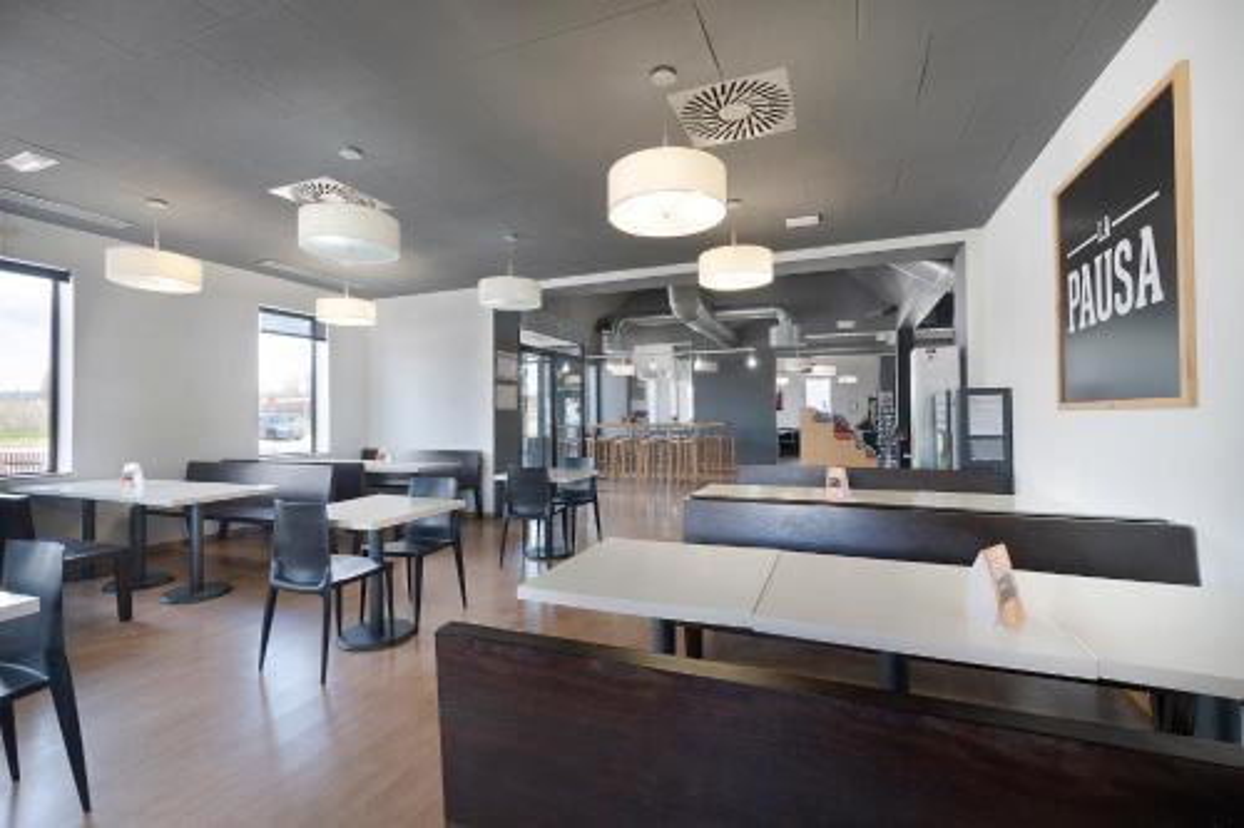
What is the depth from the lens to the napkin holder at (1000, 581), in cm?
145.5
